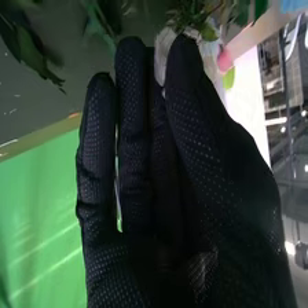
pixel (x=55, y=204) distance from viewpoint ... 1118 millimetres
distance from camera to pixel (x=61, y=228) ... 1124 millimetres
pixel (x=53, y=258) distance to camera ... 1101 millimetres
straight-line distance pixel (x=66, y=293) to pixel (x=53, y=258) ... 181 millimetres
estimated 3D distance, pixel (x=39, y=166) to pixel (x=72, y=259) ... 440 millimetres
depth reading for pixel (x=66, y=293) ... 1129 millimetres
